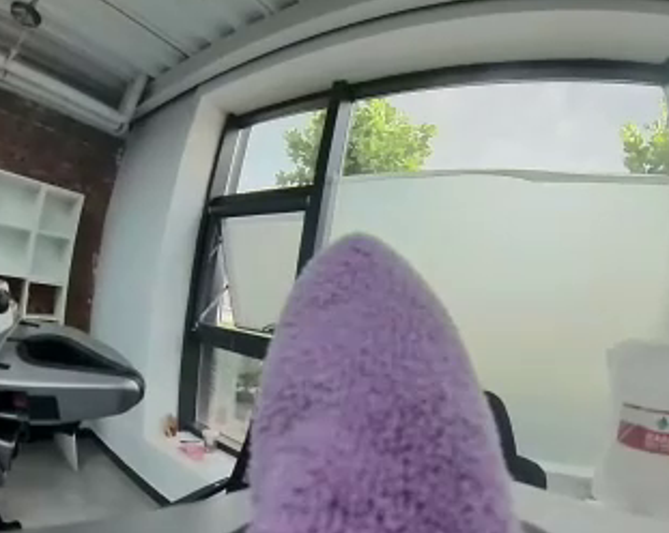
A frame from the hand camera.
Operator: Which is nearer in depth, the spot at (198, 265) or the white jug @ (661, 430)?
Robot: The white jug @ (661, 430)
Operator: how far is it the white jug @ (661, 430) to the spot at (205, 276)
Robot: 2392mm
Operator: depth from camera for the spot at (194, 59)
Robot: 2106mm
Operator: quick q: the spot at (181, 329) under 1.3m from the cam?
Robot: No
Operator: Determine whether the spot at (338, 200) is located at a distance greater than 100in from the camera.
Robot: No
